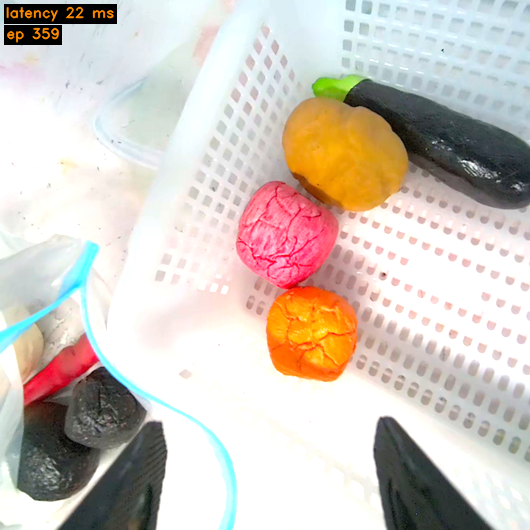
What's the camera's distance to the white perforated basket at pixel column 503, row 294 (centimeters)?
Around 23.9 cm
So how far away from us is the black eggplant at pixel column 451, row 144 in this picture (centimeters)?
Around 21.5 cm
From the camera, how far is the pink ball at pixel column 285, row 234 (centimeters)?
Around 21.2 cm
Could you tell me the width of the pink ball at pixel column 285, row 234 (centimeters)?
Around 6.2 cm
